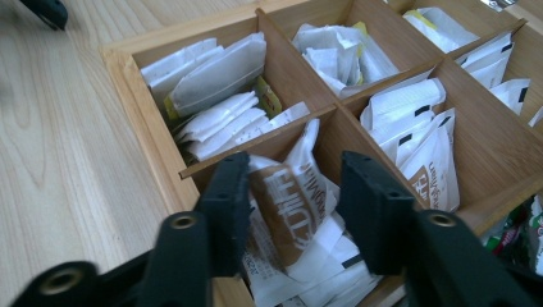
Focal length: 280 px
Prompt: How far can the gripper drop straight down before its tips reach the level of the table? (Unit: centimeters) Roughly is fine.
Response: Around 7 cm.

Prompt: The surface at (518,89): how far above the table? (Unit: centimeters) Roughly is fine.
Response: Around 5 cm.

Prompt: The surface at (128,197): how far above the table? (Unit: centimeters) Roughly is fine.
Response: Around 0 cm.

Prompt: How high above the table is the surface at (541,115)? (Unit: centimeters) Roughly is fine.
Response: Around 5 cm.

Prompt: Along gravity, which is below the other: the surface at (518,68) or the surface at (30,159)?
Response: The surface at (30,159).

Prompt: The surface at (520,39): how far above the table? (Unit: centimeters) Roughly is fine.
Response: Around 7 cm.

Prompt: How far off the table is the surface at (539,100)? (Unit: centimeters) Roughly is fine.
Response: Around 5 cm.

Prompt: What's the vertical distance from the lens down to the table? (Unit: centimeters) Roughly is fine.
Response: Around 17 cm.

